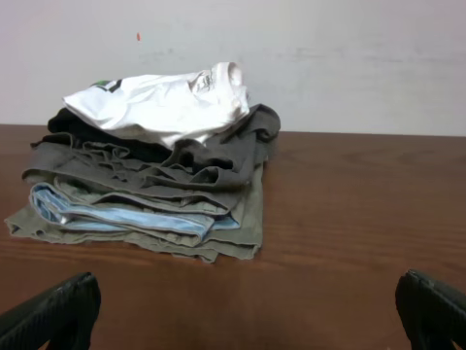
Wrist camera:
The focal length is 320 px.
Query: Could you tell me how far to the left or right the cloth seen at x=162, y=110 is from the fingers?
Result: left 4.0in
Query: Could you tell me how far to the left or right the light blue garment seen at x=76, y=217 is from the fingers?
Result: left 7.2in
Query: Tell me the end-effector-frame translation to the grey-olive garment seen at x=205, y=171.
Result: left 1.8in / down 2.6in / forward 8.6in
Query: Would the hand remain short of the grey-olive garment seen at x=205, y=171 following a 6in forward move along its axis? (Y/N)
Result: Y
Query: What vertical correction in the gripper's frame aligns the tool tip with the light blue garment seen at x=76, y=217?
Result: down 4.4in
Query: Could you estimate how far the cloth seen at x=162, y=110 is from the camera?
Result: 14.5in
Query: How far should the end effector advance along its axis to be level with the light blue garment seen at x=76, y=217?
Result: 8.1in
